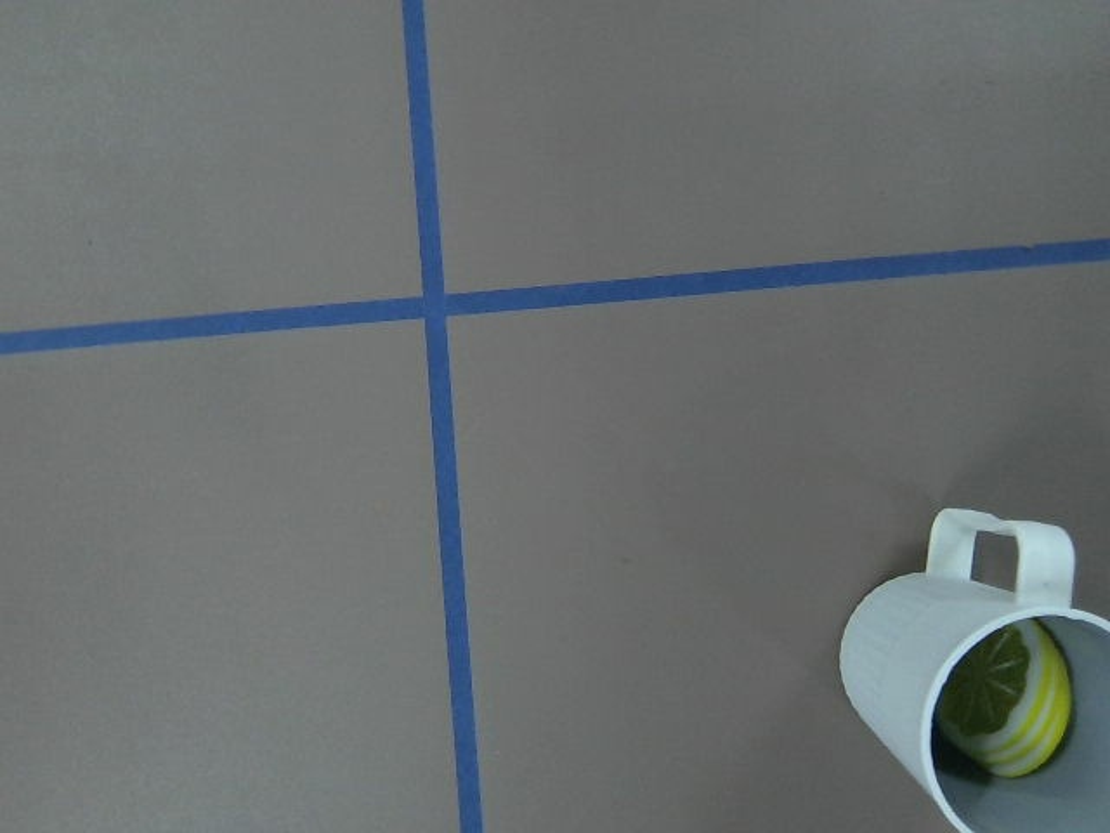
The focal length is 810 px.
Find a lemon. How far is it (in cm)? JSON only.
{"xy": [1003, 710], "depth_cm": 30.2}
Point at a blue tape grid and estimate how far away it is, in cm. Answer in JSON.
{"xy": [437, 304], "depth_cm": 36.9}
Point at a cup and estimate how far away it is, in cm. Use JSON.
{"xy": [923, 620], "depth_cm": 29.2}
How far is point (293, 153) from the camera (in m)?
0.374
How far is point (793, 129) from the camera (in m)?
0.366
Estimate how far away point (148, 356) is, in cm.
37.4
